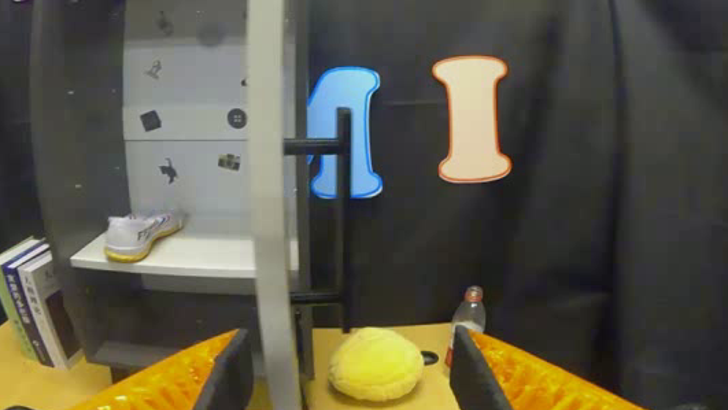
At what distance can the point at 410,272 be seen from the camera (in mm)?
944

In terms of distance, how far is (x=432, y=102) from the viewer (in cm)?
84.6

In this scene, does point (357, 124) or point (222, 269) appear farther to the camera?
point (357, 124)

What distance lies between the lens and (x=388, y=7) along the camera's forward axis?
2.604 feet

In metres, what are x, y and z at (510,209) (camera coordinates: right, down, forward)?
(0.307, 0.014, 0.910)

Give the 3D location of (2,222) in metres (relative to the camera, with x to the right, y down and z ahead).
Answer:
(-0.868, 0.079, 0.827)

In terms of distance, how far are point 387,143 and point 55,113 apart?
1.959 ft

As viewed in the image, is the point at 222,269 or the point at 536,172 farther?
the point at 536,172

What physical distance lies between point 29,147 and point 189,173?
1.398 feet

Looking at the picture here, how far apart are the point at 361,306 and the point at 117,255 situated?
0.545 m

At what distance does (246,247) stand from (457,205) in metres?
0.447

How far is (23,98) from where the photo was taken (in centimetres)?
77.8

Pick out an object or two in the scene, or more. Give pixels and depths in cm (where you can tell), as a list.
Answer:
- black bar handle [339, 205]
- tan sole [141, 235]: 61.5 cm
- tall dark-grey shoe cabinet [76, 102]
- round fluffy yellow plush toy [376, 364]: 69.8 cm
- red cap [475, 295]: 75.7 cm

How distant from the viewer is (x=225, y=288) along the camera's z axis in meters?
0.852

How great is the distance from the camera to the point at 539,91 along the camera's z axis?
2.753 feet

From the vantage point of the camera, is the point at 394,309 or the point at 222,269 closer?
the point at 222,269

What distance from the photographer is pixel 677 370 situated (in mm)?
717

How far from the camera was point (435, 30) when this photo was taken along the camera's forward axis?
0.808 m
